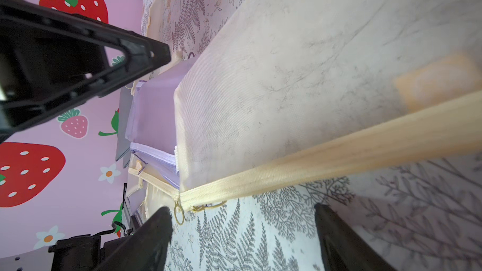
**does the gripper need to shift left to line up with the fern-print table cloth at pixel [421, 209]**
no

**distance camera the fern-print table cloth
Report lengths in centimetres. Round it.**
7 cm

**To aim at the fern-print table cloth, must I shift up or down in what my camera sees?**
up

